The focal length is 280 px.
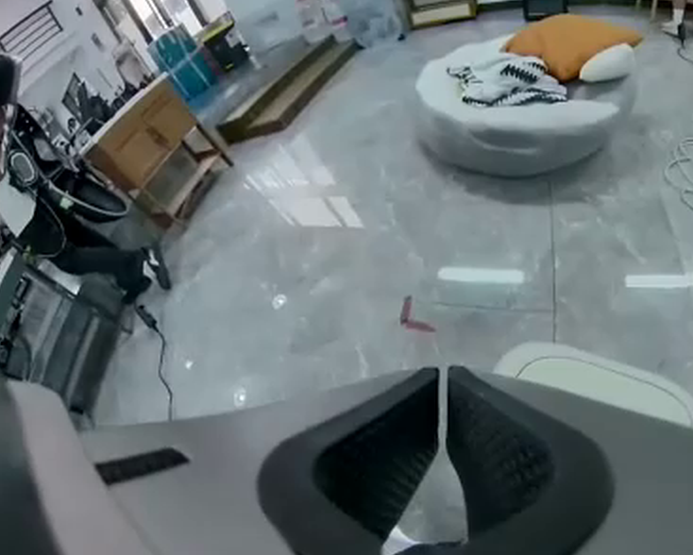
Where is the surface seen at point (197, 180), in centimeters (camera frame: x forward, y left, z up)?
(186.3, 101.0, 59.5)

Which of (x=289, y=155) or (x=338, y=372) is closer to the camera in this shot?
(x=338, y=372)

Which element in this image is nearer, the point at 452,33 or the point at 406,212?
the point at 406,212

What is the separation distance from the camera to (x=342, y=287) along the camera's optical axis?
1016 millimetres

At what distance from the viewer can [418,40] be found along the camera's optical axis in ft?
6.46

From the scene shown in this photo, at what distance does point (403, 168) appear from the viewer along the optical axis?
45.81 inches

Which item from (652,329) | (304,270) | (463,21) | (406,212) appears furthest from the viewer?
(463,21)

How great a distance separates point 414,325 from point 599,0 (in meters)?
3.23

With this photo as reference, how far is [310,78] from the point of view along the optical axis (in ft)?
6.97

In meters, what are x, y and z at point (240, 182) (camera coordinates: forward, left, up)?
(1.834, 0.696, 0.580)

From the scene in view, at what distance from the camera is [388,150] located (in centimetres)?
128.5

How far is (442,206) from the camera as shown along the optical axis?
0.96 meters

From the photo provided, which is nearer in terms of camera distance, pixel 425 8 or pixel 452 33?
pixel 452 33

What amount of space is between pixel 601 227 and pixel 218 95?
10.997 feet

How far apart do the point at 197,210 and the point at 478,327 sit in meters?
1.93

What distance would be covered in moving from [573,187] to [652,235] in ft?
1.03

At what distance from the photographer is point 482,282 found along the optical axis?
2.505 ft

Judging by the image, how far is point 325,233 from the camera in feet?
3.92

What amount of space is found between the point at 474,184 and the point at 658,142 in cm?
79.6

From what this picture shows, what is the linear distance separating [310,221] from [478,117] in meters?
0.81

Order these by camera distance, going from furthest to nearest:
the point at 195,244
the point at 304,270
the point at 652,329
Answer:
the point at 195,244 > the point at 304,270 > the point at 652,329

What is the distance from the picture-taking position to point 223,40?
10.000 feet

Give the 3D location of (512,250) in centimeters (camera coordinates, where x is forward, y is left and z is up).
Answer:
(75.4, -49.0, 7.4)
